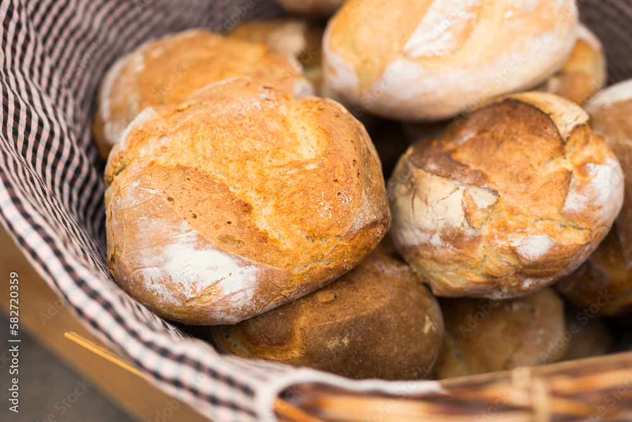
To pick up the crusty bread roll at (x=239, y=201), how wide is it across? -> 12.0 cm
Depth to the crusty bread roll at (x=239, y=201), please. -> 26.9 cm
